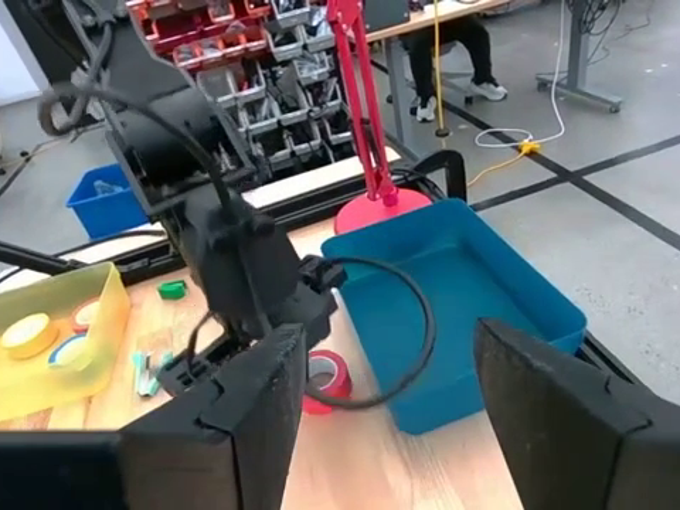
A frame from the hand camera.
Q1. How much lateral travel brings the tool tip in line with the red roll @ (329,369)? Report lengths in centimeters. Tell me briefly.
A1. Probably 3 centimetres left.

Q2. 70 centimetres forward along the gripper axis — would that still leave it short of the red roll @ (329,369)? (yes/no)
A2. No.

